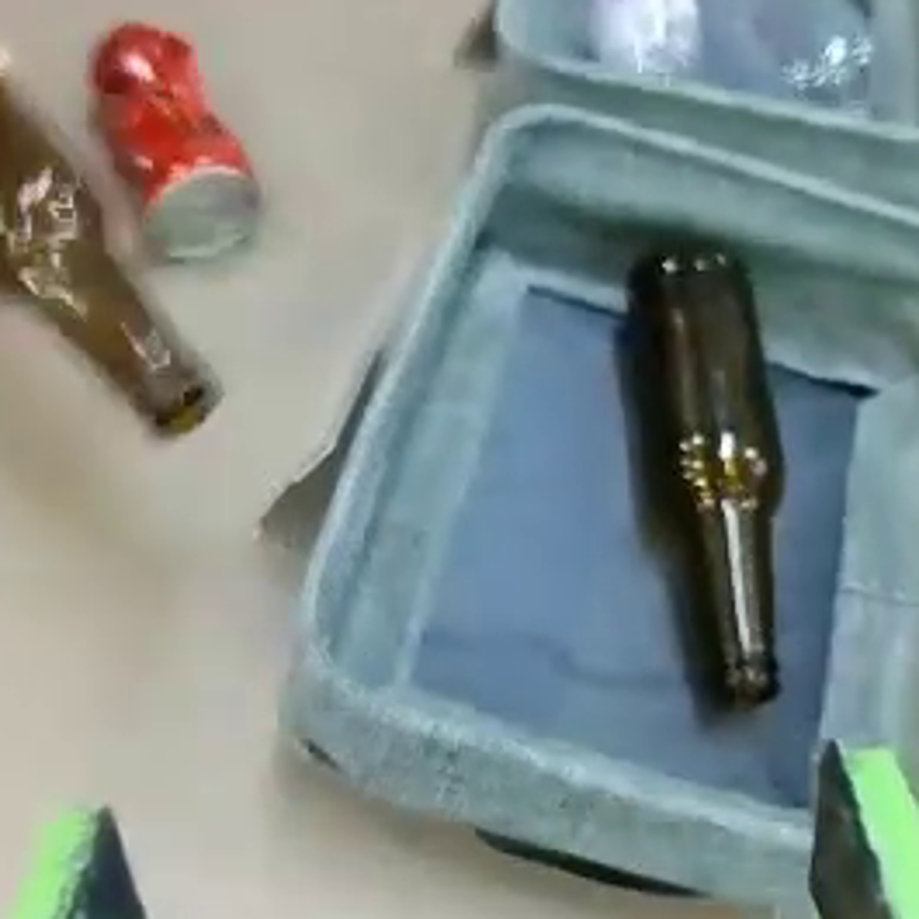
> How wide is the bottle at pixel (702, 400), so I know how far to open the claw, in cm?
5.2 cm.
